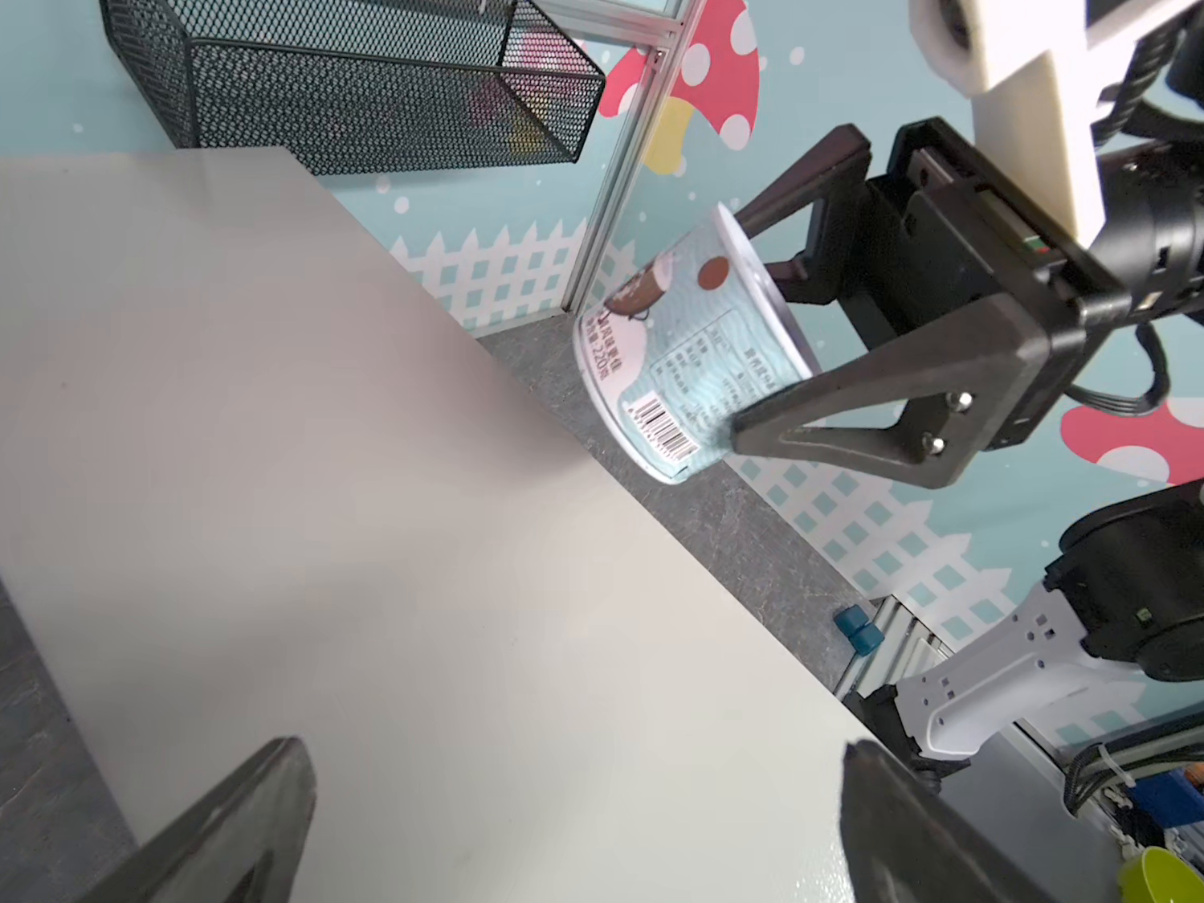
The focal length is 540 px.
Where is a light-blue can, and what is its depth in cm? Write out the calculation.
Pixel: (687, 346)
Edges: (607, 424), (775, 287)
Apparent size = sqrt((775 - 607)**2 + (424 - 287)**2) = 217 px
Physical size ~ 6.6 cm
Distance from the camera = focal length * physical size / apparent size = 540 * 6.6 / 217 = 16.4 cm
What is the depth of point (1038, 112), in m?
0.140
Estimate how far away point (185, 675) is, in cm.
16.0
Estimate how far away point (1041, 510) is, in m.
0.669
